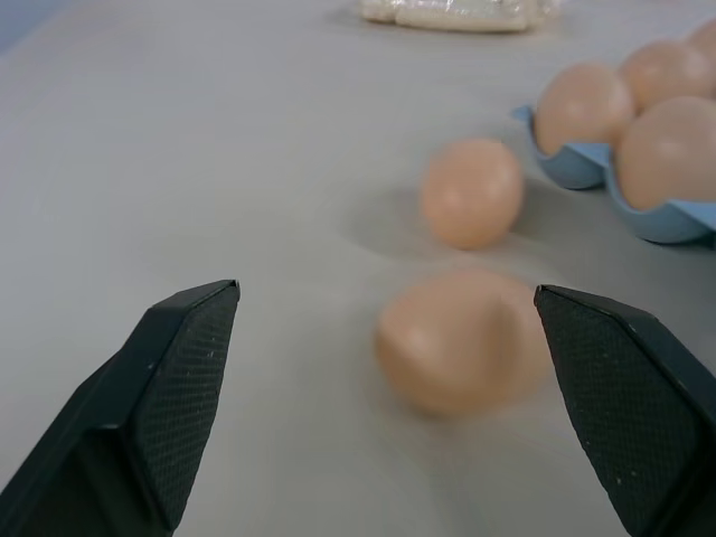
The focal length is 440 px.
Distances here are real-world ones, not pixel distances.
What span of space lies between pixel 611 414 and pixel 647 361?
0.01m

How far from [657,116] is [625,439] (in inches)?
5.32

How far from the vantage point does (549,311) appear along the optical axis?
3.82 inches

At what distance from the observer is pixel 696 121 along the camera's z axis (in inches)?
5.88

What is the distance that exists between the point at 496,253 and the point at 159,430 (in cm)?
14.5

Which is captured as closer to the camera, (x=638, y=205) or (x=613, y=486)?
(x=613, y=486)

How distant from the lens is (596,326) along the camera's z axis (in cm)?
7.9

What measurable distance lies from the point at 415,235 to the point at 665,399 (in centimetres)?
13.1

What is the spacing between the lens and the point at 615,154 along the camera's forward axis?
0.17 m

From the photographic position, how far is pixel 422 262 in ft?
0.58

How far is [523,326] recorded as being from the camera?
0.12 metres

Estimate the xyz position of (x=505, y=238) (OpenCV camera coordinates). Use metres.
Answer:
(0.061, -0.013, 0.183)

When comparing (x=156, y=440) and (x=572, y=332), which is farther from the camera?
(x=572, y=332)

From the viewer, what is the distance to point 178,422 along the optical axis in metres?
0.07

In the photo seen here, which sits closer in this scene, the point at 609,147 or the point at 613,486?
the point at 613,486

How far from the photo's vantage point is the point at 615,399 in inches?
2.85

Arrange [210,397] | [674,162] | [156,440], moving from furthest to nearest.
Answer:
1. [674,162]
2. [210,397]
3. [156,440]

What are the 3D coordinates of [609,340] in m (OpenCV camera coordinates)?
(0.043, 0.012, 0.075)

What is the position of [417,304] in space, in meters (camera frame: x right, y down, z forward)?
(0.016, 0.009, 0.119)

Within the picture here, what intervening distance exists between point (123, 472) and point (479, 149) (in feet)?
0.52

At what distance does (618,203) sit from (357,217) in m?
0.10

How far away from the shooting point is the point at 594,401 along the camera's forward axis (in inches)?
3.09

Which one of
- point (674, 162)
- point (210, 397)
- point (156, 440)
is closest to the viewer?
point (156, 440)
